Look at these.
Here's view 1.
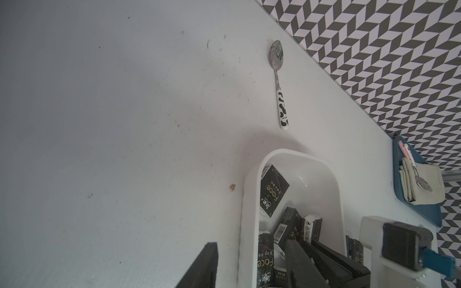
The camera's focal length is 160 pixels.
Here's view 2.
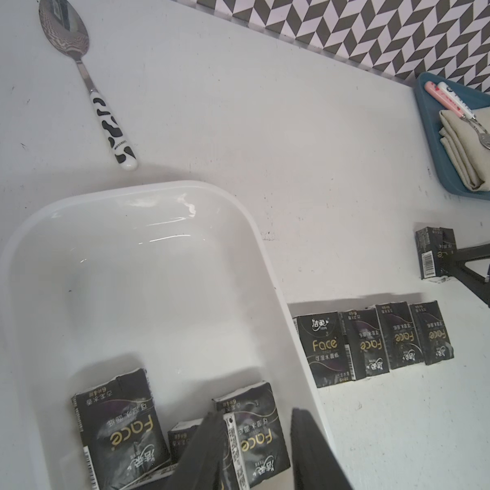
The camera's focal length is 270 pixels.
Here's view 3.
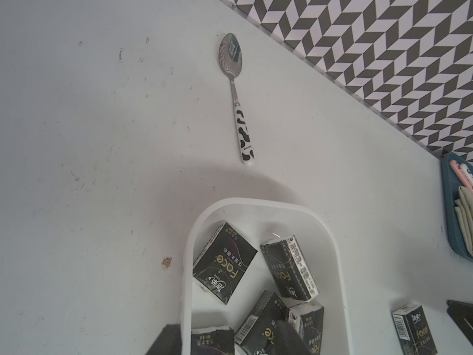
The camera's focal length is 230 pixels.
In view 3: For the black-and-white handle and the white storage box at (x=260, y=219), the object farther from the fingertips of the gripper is the black-and-white handle.
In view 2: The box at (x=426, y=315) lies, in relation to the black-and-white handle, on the right side of it in the image.
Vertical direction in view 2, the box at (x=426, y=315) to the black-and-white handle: up.
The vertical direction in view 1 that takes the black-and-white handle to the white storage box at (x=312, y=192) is down.
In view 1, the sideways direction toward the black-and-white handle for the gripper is right.
